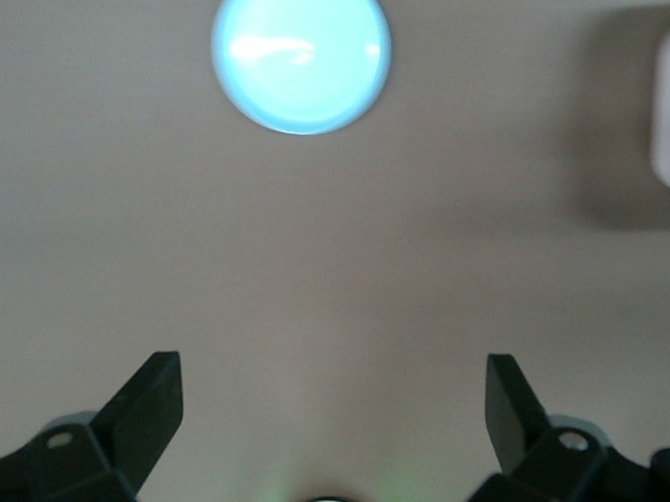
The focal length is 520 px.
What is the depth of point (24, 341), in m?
0.661
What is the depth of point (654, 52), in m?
0.579
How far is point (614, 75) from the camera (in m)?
0.584
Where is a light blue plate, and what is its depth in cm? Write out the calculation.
Location: (300, 44)
Opposite edges: (212, 47), (390, 47)
Apparent span = 390 - 212 = 178 px
Actual span: about 19.6 cm
Depth = focal length * actual span / apparent span = 520 * 19.6 / 178 = 57.3 cm
